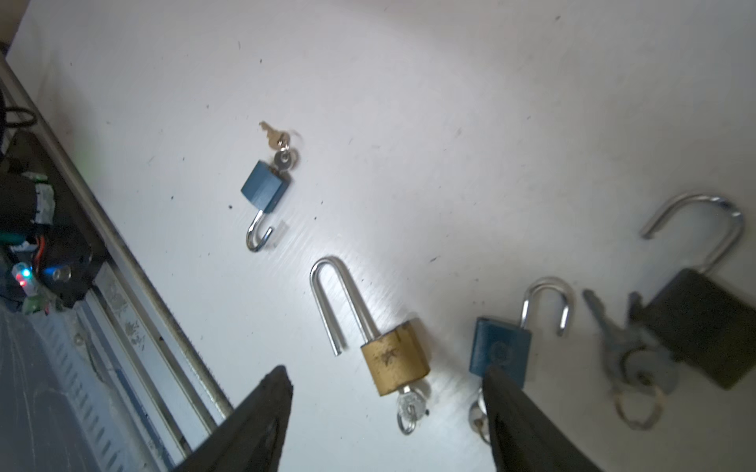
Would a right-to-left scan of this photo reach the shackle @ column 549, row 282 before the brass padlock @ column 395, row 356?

yes

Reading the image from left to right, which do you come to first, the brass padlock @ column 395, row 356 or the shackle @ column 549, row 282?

the brass padlock

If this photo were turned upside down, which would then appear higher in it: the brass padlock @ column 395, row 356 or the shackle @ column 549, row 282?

the brass padlock

